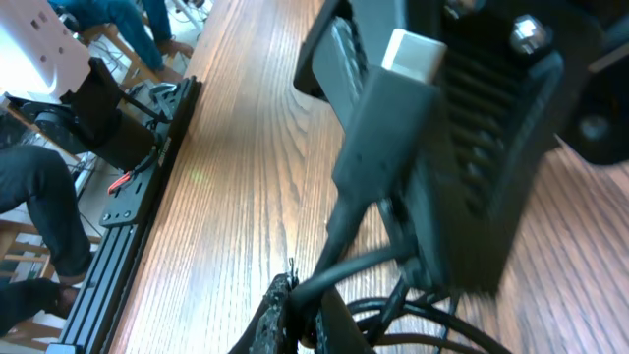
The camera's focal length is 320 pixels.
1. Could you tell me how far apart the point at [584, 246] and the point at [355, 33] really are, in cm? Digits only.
20.5
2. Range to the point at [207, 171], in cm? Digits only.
39.2
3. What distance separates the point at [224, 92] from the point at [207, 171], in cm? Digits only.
14.2
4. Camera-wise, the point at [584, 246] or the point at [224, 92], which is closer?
point at [584, 246]
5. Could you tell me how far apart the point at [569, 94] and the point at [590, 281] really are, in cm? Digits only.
16.6
